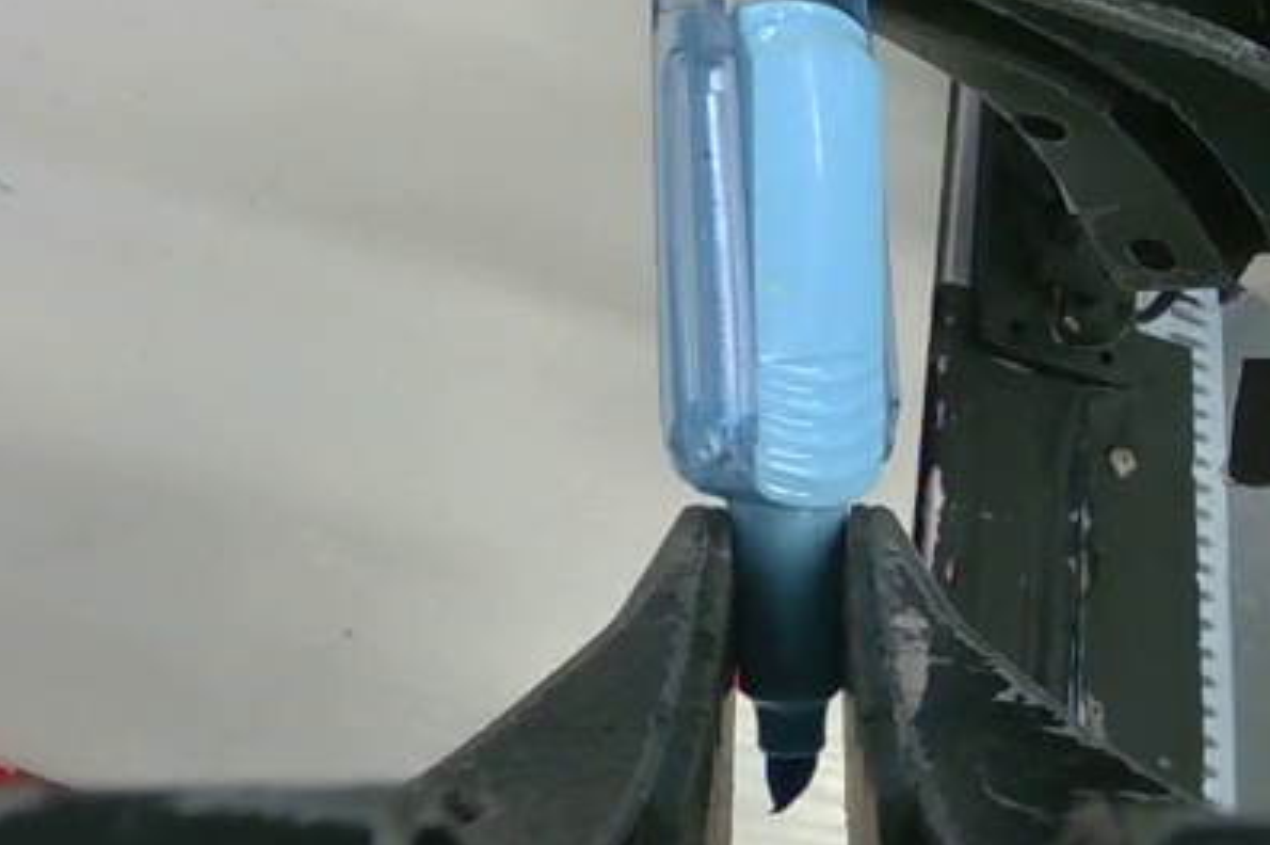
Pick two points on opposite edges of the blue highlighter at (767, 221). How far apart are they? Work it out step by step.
True span ≈ 2.2 cm
Endpoints: (656, 227), (883, 215)
Apparent span = √((883 − 656)² + (227 − 215)²) = 227 px
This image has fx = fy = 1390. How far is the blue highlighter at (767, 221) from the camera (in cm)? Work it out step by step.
Distance = focal length × true span ÷ apparent span = 1390 × 2.2 ÷ 227 = 13.5 cm
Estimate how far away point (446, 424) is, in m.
0.423
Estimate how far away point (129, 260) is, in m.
0.404
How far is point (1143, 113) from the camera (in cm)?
19.0
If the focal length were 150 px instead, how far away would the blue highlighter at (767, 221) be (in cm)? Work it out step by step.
Distance = focal length × true span ÷ apparent span = 150 × 2.2 ÷ 227 = 1.5 cm
